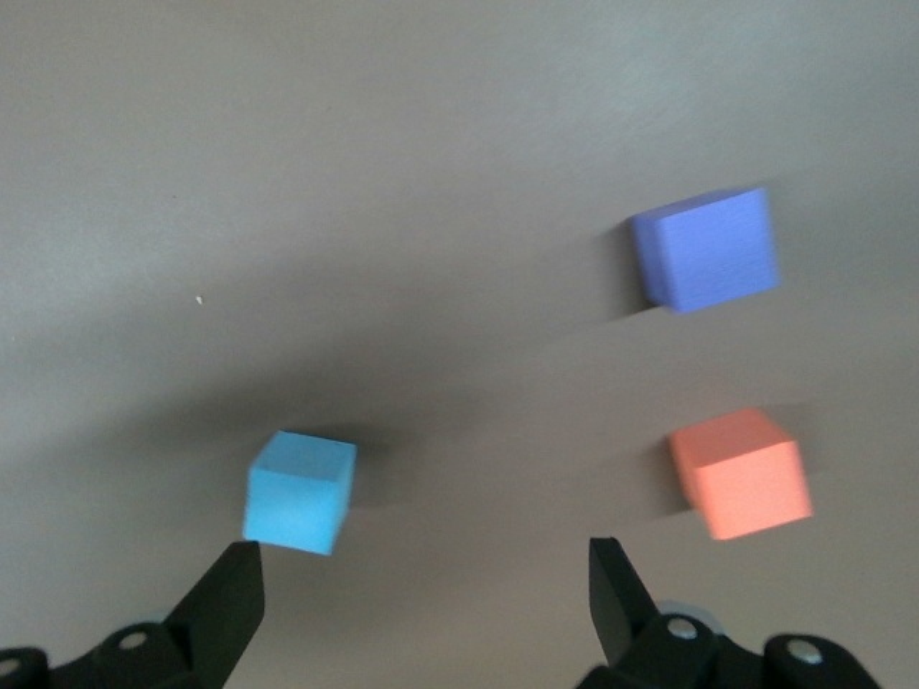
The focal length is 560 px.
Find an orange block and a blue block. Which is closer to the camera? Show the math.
Orange block: pixel (738, 462), depth ≈ 36.7 cm
Blue block: pixel (707, 251), depth ≈ 32.4 cm
Depths: 32.4 < 36.7
Answer: blue block
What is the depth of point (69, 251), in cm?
38.7
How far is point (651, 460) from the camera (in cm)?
42.9
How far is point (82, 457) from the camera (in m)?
0.433
